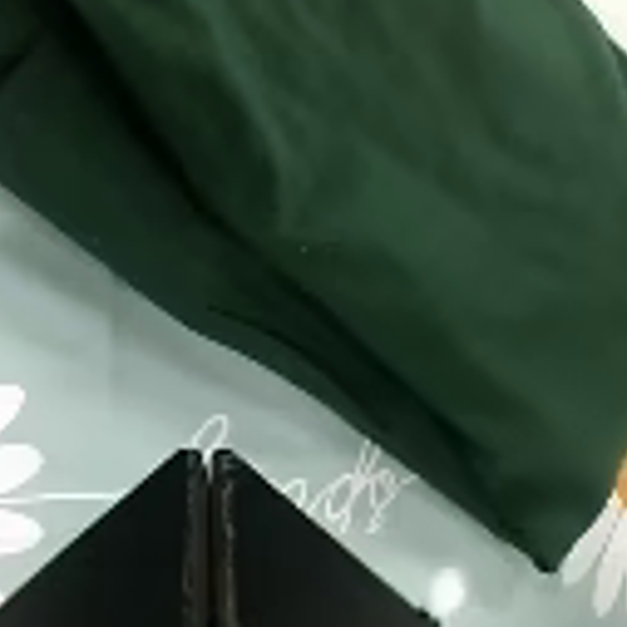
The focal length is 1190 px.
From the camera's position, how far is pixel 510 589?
0.437 m

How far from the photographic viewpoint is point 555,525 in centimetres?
42.7

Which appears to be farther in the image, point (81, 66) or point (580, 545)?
point (580, 545)

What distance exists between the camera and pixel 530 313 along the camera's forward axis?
42.2cm

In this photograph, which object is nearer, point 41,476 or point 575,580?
point 41,476

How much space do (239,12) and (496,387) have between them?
15.0cm

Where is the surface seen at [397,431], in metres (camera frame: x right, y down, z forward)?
(0.028, 0.040, 0.400)

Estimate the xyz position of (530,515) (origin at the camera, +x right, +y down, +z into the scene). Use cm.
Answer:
(7.6, 7.1, 42.3)

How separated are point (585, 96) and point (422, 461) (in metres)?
0.149

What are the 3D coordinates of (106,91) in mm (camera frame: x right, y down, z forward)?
(-61, -65, 344)

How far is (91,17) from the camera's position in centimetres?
33.0

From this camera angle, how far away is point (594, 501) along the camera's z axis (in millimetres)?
430

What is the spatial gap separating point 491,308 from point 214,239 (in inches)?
4.02

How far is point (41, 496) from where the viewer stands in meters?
0.336

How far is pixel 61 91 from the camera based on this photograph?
0.336 meters

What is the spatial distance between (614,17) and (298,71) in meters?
0.164

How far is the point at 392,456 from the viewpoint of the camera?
407 millimetres

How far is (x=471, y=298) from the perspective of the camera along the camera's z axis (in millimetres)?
403

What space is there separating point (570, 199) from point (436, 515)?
125 millimetres

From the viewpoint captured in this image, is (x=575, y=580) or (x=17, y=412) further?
(x=575, y=580)
